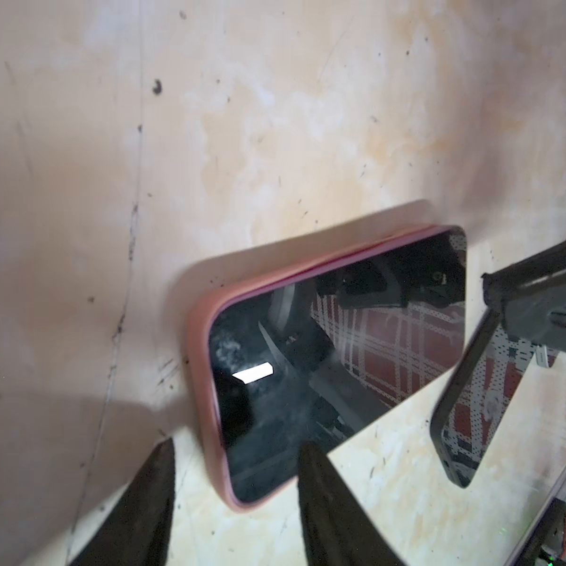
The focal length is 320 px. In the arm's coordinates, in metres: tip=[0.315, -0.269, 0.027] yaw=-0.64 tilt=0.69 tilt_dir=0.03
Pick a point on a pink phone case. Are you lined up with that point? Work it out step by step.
Pink phone case: pixel (200, 373)
Going straight down, the gripper lands at: (217, 447)
Offset right in the image ≈ -0.005 m
Offset up in the image ≈ 0.022 m
Image right, in the arm's axes = (cos(yaw), sin(yaw)) = (cos(-0.64), sin(-0.64)) = (0.802, -0.597)
Image up, in the arm's axes = (-sin(yaw), cos(yaw)) = (0.597, 0.802)
Move = offset right · image right + offset up · image up = -0.005 · (0.802, -0.597) + 0.022 · (0.597, 0.802) = (0.009, 0.021) m
Target = tip + move = (0.315, -0.269) + (0.009, 0.021) = (0.324, -0.248) m
Distance to move = √(0.009² + 0.021²) = 0.023 m
Lined up (within 0.02 m)? 0.023 ≥ 0.02, so no
